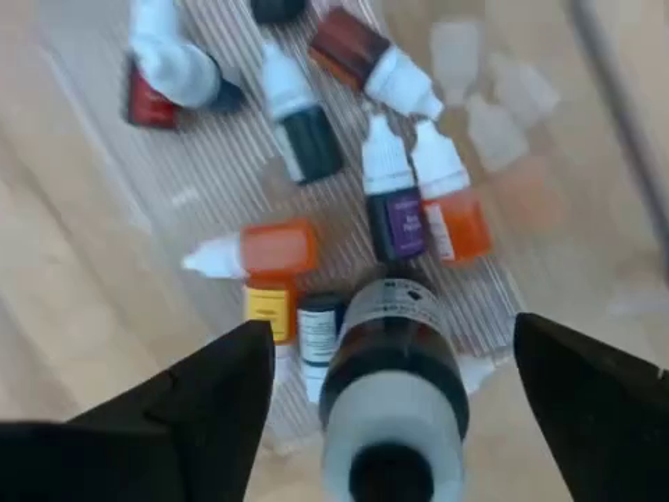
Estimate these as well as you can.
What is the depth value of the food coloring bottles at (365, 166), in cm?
I'd say 15.1 centimetres.
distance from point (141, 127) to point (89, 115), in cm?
approx 2.4 centimetres
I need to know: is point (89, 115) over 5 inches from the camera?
yes
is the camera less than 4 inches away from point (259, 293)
no
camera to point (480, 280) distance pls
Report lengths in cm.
It's about 15.6 centimetres away.
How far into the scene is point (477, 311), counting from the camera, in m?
I'd estimate 0.159 metres.
